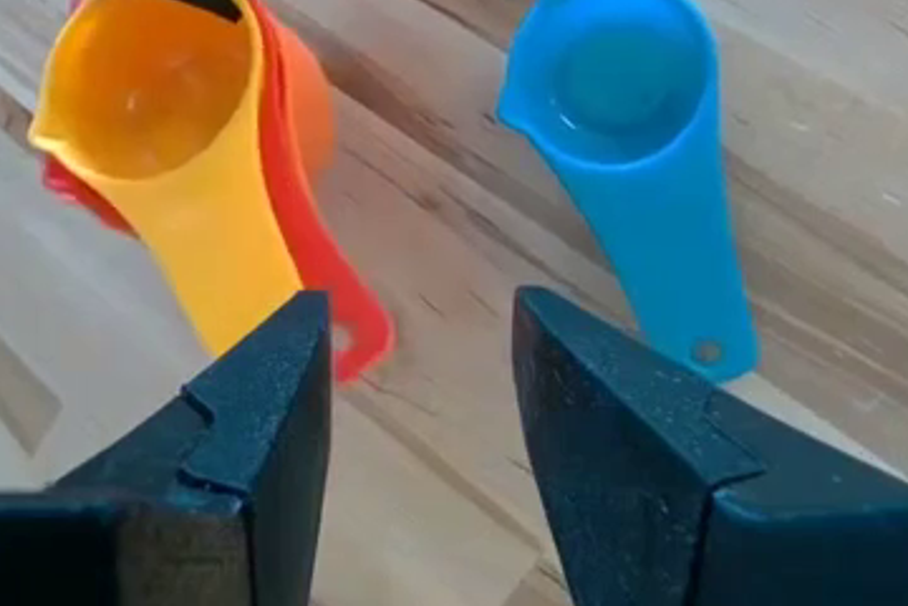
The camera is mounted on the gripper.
<question>How far must the jaws travel forward to reach the level of the teal cup located at (619, 104)? No need to be exact. Reply in plain English.</question>
<answer>15 cm ahead.</answer>
<question>Do you need to move left to be aligned with the teal cup located at (619, 104)?</question>
<answer>no</answer>
